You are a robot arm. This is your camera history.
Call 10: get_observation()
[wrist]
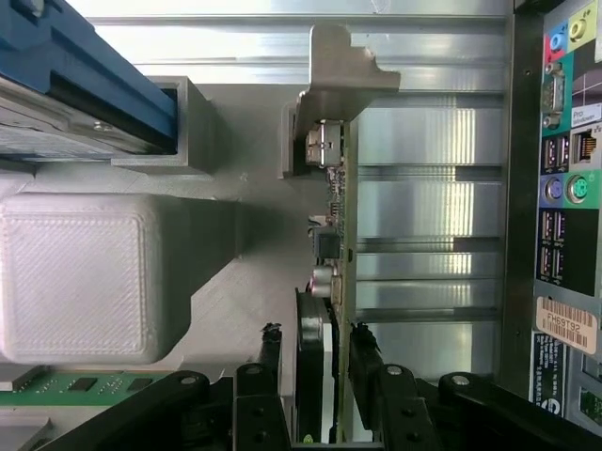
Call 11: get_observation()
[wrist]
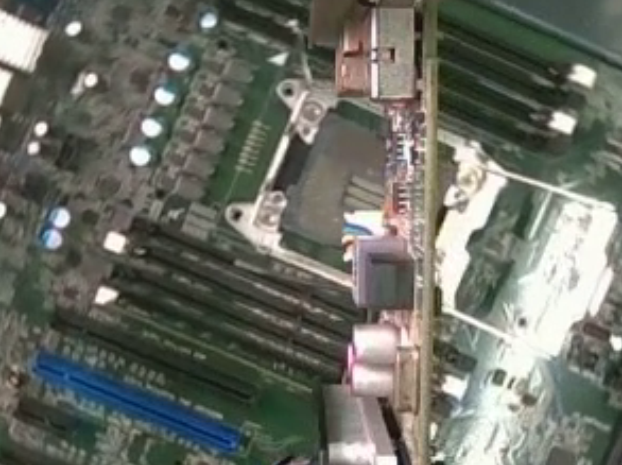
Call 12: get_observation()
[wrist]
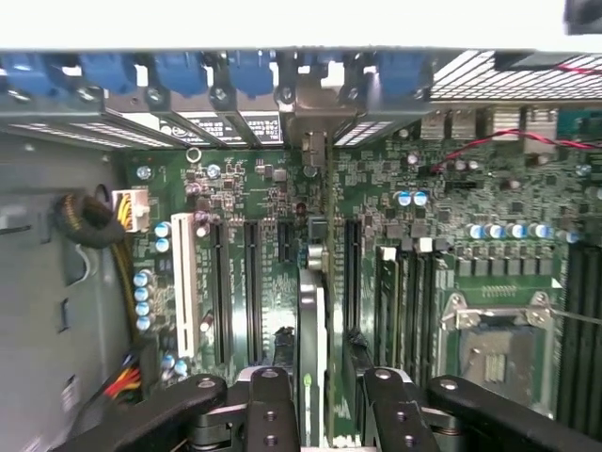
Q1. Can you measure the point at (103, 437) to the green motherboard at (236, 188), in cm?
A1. 16.4

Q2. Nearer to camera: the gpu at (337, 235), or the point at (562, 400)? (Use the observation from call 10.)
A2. gpu at (337, 235)

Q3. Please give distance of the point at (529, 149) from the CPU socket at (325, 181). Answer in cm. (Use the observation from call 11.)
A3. 8.6

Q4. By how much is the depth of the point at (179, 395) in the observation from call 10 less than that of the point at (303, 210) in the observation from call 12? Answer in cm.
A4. 13.5

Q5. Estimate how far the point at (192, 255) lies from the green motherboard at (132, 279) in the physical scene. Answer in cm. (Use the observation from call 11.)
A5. 2.6

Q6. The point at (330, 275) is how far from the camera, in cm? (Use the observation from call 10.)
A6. 13.5

